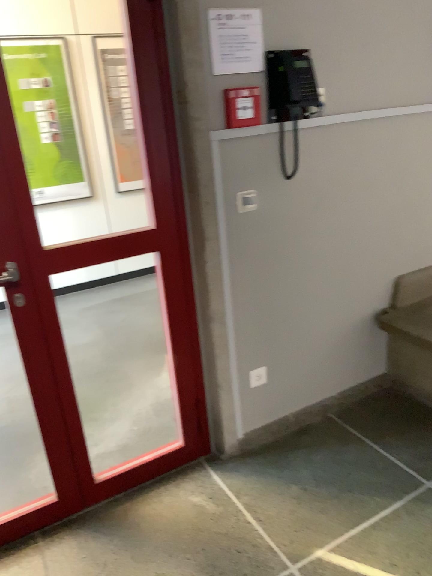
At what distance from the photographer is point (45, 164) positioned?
407 cm

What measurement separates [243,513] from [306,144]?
151 centimetres

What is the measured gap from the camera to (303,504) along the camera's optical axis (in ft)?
6.28

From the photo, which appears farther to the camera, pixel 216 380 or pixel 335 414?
pixel 335 414

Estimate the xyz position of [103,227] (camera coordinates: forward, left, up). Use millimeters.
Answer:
(4391, 1034, 538)

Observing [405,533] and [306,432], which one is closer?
[405,533]

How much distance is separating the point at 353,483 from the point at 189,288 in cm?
106

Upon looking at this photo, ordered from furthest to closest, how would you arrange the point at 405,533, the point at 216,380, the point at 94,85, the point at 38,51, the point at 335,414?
the point at 94,85, the point at 38,51, the point at 335,414, the point at 216,380, the point at 405,533

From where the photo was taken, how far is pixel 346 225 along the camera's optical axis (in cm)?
225

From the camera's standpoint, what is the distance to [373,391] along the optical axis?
259 cm

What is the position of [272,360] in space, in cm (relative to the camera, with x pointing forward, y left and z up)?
(224, -26, -34)

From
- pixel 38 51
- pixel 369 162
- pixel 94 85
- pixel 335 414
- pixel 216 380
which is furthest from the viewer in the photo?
pixel 94 85

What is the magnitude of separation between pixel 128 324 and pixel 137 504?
6.18 ft

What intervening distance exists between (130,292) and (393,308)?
8.39 ft

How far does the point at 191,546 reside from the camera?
1.77 m

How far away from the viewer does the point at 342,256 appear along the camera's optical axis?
2.29 meters

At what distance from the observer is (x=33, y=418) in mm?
2701

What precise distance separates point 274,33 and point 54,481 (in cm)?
193

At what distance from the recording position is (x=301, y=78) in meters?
1.80

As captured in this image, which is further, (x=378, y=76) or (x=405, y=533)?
(x=378, y=76)

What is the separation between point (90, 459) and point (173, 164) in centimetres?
140

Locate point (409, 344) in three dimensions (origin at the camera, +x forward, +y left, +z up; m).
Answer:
(2.37, -0.95, -0.28)

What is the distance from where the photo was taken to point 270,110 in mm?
1815
